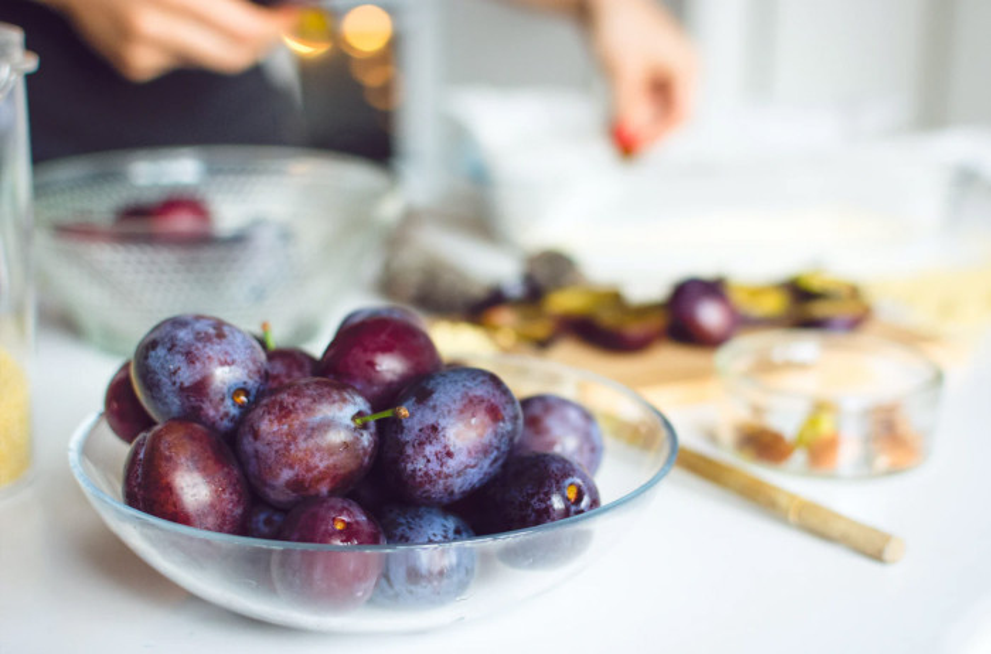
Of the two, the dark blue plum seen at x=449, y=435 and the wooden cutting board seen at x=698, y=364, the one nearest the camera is the dark blue plum.
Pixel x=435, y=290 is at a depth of 86.4 cm.
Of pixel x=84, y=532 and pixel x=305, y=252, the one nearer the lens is pixel x=84, y=532.
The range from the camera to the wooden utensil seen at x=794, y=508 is 55.4 cm.
